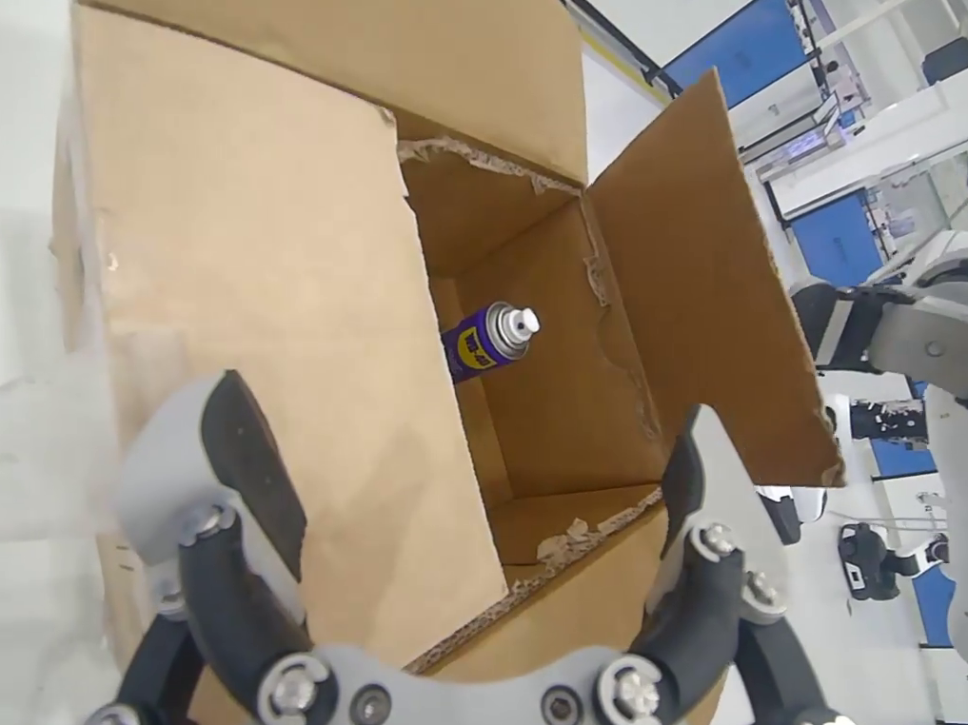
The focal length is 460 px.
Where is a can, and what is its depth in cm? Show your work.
Location: (486, 344)
Endpoints: (480, 308), (502, 367)
Apparent size = sqrt((502 - 480)**2 + (367 - 308)**2) = 63 px
Actual size ~ 4.4 cm
Depth = focal length * actual size / apparent size = 460 * 4.4 / 63 = 32.1 cm
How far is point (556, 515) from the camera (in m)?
0.31
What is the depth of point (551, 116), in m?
0.30
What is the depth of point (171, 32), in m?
0.14
